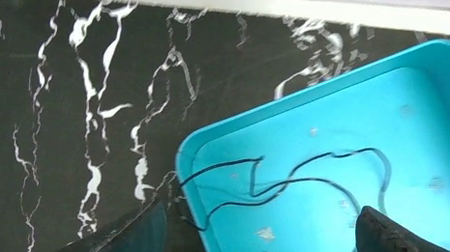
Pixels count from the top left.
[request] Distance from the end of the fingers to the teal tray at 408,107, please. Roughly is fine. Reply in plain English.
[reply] Straight-line range from the fingertips to the teal tray at 408,107: 7 inches.
